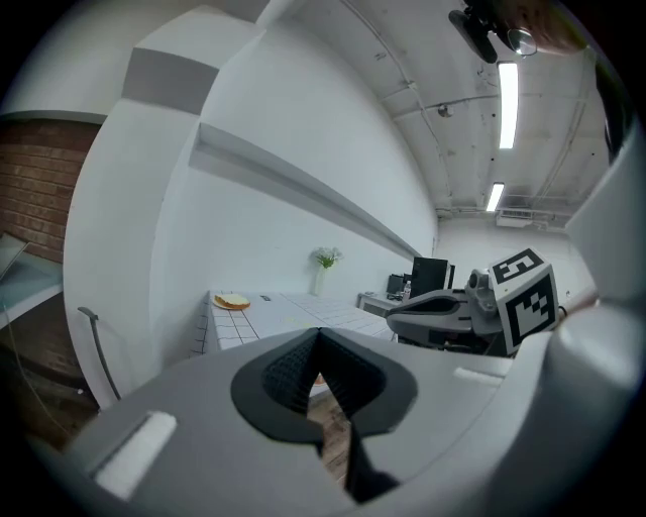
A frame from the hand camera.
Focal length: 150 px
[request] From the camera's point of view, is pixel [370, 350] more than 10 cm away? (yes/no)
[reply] No
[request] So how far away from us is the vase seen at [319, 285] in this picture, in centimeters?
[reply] 92.9
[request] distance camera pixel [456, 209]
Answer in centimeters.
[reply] 279.1
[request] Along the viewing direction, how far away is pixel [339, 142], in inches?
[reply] 30.1
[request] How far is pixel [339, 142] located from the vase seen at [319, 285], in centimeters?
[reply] 86.6
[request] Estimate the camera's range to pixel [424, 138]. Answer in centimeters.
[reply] 147.1
